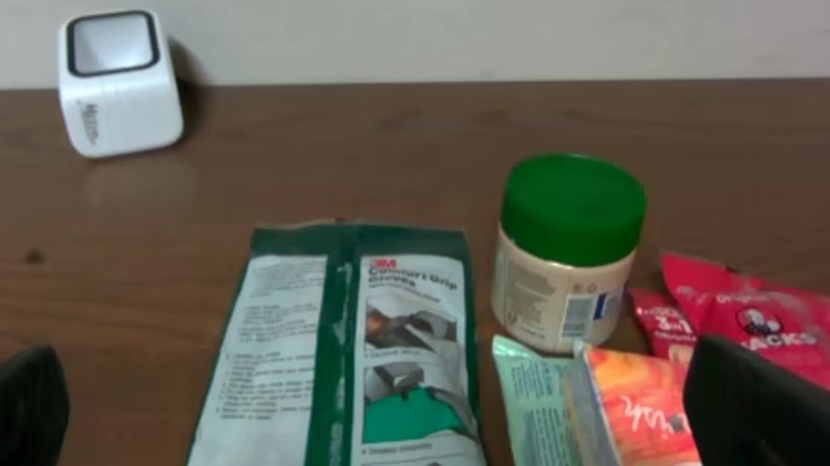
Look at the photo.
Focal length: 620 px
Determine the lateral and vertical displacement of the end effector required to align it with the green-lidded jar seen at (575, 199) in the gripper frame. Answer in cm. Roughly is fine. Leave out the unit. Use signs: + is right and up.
(10, -6)

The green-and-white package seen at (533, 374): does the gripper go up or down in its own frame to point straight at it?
down

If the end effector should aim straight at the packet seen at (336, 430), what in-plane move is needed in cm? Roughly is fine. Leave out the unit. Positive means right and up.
(-1, -14)

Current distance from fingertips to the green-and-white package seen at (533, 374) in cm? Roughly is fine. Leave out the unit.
21

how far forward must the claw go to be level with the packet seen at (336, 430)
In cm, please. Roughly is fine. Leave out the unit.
12

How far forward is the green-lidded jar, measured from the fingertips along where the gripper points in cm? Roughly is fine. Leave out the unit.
19

